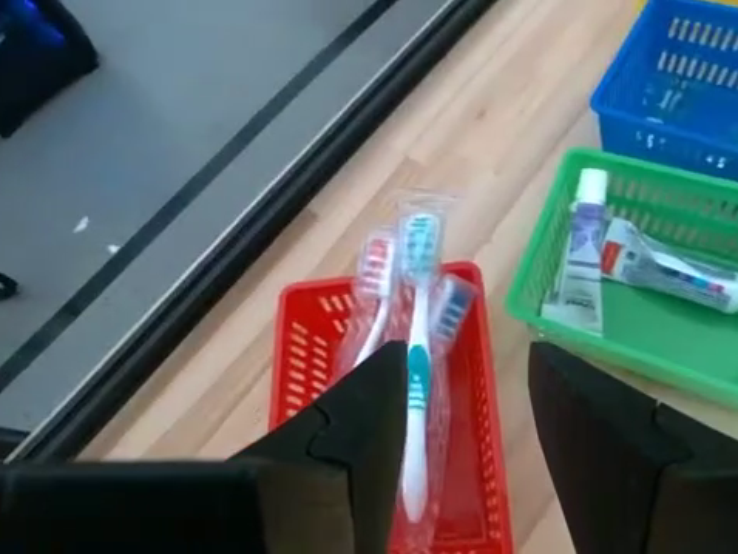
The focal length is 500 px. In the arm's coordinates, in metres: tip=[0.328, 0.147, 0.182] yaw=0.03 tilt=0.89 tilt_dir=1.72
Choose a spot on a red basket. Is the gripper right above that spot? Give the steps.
Red basket: at (470, 446)
Where the gripper would land: (495, 475)
Offset right in the picture ≈ -0.014 m
Offset up in the picture ≈ 0.022 m
Picture right, in the arm's axes = (cos(yaw), sin(yaw)) = (cos(0.03), sin(0.03)) = (1.000, 0.030)
Picture up, in the arm's axes = (-sin(yaw), cos(yaw)) = (-0.030, 1.000)
Move = offset right · picture right + offset up · picture up = -0.014 · (1.000, 0.030) + 0.022 · (-0.030, 1.000) = (-0.015, 0.022) m
Goal = tip + move = (0.328, 0.147) + (-0.015, 0.022) = (0.313, 0.169) m
Distance to move = √((-0.015)² + 0.022²) = 0.027 m
Lined up (within 0.02 m)? 0.027 ≥ 0.02, so no
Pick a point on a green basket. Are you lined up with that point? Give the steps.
Green basket: at (700, 307)
Where the gripper would land: (495, 475)
Offset right in the picture ≈ 0.124 m
Offset up in the picture ≈ 0.095 m
Picture right, in the arm's axes = (cos(yaw), sin(yaw)) = (cos(0.03), sin(0.03)) = (1.000, 0.030)
Picture up, in the arm's axes = (-sin(yaw), cos(yaw)) = (-0.030, 1.000)
Move = offset right · picture right + offset up · picture up = 0.124 · (1.000, 0.030) + 0.095 · (-0.030, 1.000) = (0.121, 0.099) m
Goal = tip + move = (0.328, 0.147) + (0.121, 0.099) = (0.449, 0.246) m
Distance to move = √(0.121² + 0.099²) = 0.156 m
Lined up (within 0.02 m)? 0.156 ≥ 0.02, so no
